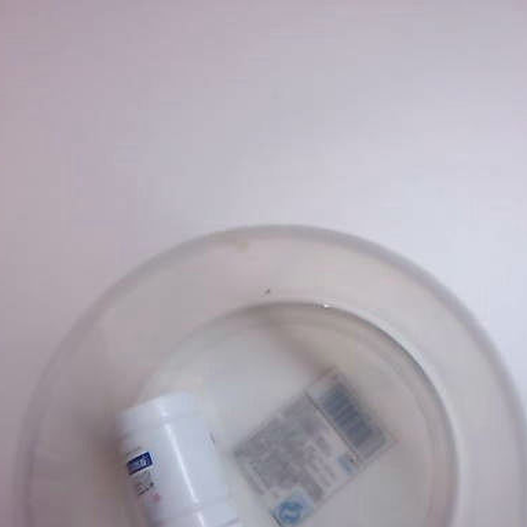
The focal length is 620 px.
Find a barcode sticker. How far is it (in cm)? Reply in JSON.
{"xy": [306, 453], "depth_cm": 25.9}
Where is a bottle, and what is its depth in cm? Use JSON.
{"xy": [168, 450], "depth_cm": 22.8}
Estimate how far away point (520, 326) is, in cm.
26.8
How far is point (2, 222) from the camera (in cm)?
28.4
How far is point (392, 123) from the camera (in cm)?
28.9
